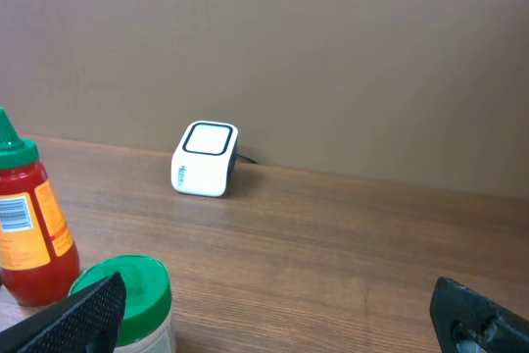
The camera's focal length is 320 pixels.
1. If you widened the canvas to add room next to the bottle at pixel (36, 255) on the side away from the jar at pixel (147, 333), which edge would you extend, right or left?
Left.
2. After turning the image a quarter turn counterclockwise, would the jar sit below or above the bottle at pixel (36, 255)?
Above.
